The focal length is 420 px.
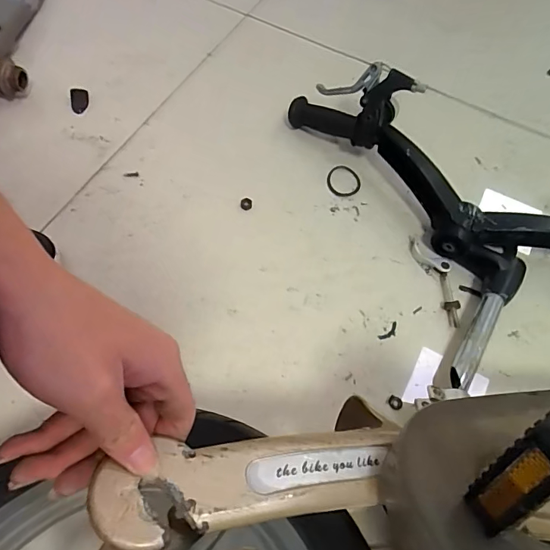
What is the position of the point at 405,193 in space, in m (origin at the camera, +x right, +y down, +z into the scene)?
(0.161, -0.101, 0.520)

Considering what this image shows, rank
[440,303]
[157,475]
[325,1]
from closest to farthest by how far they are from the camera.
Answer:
[157,475] < [440,303] < [325,1]

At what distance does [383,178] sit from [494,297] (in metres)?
0.194

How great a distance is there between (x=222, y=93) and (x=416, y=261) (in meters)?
0.334

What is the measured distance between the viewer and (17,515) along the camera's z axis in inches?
9.58

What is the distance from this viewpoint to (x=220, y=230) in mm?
489

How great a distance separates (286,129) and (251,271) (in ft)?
0.716

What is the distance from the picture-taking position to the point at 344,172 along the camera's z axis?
0.525 meters

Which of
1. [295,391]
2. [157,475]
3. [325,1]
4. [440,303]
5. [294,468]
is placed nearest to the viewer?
[157,475]

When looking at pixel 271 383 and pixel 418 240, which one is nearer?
pixel 271 383

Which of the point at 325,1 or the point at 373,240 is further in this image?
the point at 325,1

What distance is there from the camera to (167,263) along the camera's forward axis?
1.520ft

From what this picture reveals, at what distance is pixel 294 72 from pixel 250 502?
0.632 meters

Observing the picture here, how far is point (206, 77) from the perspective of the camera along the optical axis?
0.575m

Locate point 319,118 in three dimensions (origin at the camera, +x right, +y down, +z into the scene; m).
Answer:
(0.056, -0.198, 0.533)

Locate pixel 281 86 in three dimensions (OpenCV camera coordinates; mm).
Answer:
(9, -277, 619)

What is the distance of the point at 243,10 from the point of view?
2.110ft

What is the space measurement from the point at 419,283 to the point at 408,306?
3.4cm

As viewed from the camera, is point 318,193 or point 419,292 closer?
point 419,292

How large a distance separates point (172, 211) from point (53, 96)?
0.779ft

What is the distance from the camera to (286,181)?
1.701 ft

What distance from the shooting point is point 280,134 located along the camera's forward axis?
1.847 ft

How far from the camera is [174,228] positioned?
1.595 ft
